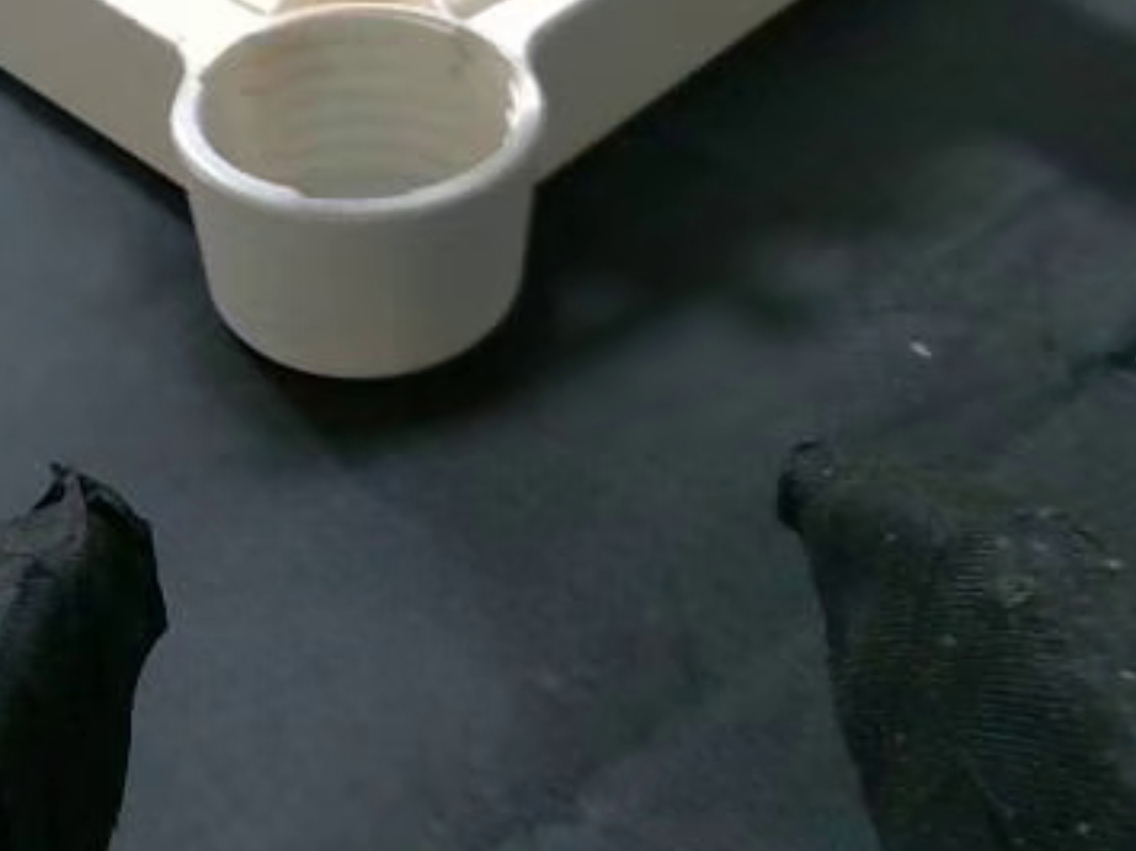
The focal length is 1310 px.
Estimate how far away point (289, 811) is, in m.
0.16
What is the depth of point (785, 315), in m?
0.21
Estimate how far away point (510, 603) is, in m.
0.18
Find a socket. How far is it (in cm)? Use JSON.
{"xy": [360, 148], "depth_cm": 22.0}
